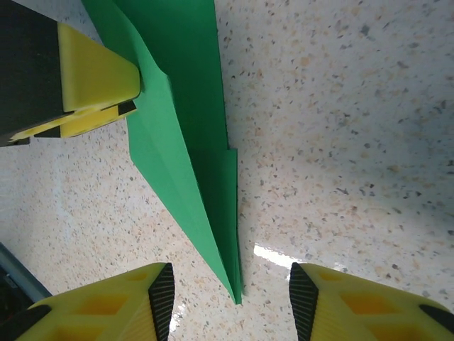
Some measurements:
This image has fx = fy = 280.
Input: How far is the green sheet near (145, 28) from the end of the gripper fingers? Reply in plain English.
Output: The green sheet is located 16.4 cm from the end effector's fingertips.
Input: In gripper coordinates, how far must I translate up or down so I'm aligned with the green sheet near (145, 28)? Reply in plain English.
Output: The up/down move of the end effector in its own frame that lines it up with the green sheet near (145, 28) is 7.8 cm up.
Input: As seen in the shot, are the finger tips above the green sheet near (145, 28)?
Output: No.
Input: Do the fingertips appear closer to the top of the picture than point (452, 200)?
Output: No.
